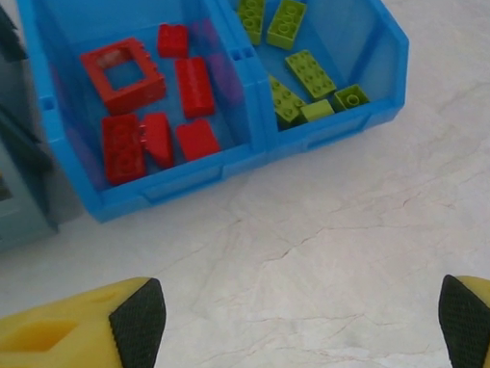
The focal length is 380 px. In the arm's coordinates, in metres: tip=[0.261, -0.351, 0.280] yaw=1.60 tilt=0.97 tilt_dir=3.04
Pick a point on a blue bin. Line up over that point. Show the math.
Blue bin: at (190, 176)
Spot straight below the gripper: (241, 342)
Offset right in the picture ≈ -0.055 m
Offset up in the picture ≈ 0.127 m
Picture right, in the arm's axes = (cos(yaw), sin(yaw)) = (cos(1.60), sin(1.60)) = (-0.029, 1.000)
Picture up, in the arm's axes = (-sin(yaw), cos(yaw)) = (-1.000, -0.029)
Move = offset right · picture right + offset up · picture up = -0.055 · (-0.029, 1.000) + 0.127 · (-1.000, -0.029) = (-0.125, -0.059) m
New position = tip + move = (0.261, -0.351) + (-0.125, -0.059) = (0.136, -0.410) m
Length of the move = √((-0.125)² + (-0.059)²) = 0.138 m
Lined up already (within 0.02 m)? 0.138 ≥ 0.02, so no
